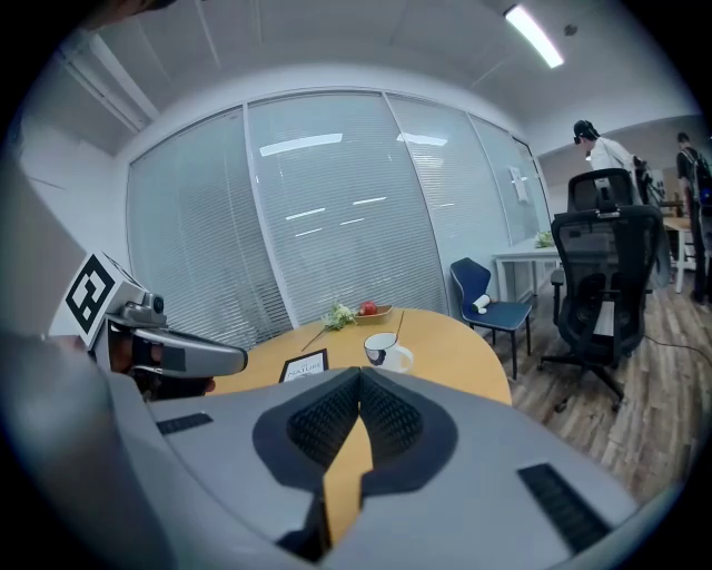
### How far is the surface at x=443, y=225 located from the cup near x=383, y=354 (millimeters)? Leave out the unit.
1187

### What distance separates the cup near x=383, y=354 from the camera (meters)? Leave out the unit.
0.325

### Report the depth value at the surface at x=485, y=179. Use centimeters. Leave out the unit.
128.5

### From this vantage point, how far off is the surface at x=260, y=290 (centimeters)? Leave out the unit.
90.6

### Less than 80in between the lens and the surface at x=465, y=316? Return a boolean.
true

